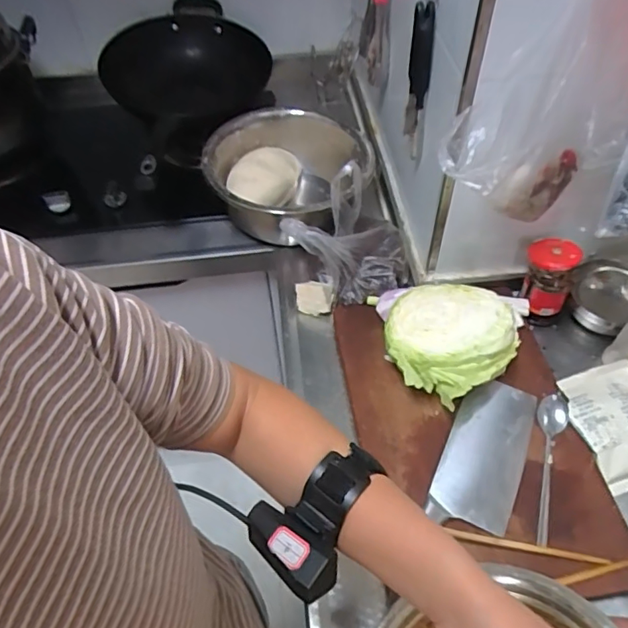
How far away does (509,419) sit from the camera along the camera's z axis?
65.4cm

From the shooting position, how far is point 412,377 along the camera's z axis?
61.3 cm

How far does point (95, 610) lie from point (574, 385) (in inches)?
24.50

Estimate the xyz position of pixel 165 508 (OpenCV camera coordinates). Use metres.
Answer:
(-0.082, 0.107, 0.288)

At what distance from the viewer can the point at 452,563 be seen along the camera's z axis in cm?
31.8

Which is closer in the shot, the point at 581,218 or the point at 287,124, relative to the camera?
the point at 581,218

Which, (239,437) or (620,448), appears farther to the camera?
(620,448)

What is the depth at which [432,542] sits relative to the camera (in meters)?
0.329

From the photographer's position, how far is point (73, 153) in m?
1.040

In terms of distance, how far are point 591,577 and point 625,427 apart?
0.188 m

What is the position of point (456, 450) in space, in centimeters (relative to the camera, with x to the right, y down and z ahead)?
(17.2, 16.4, 62.8)

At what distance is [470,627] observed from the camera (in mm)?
303

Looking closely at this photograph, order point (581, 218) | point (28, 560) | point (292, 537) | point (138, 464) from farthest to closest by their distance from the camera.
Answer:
1. point (581, 218)
2. point (292, 537)
3. point (138, 464)
4. point (28, 560)

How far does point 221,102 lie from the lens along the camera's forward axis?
114.7 centimetres

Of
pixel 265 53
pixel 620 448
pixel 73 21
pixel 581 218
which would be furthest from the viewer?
pixel 73 21

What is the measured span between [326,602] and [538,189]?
0.527 metres

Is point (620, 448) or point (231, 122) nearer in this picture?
point (620, 448)

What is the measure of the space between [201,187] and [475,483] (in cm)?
71.3

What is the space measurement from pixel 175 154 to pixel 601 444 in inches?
36.71

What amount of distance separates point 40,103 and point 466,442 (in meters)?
1.033

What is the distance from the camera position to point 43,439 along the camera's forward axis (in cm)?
23.8

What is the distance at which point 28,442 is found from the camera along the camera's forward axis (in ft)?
0.760

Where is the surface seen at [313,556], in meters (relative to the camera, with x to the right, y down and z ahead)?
(-0.001, 0.157, 0.338)
